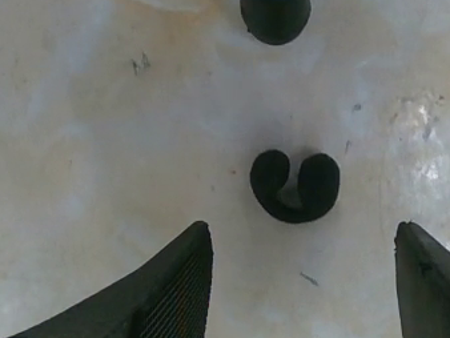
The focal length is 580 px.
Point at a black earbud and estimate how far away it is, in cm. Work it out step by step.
Pixel: (317, 182)
Edges: (251, 185), (339, 190)
Apparent size = √((339 - 251)² + (190 - 185)²) = 88 px
Real size ≈ 2.7 cm
Distance from the camera = focal length × real size / apparent size = 580 × 2.7 / 88 = 17.8 cm
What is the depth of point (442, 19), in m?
0.180
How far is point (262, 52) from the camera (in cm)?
17.5
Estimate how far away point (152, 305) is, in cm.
9.1
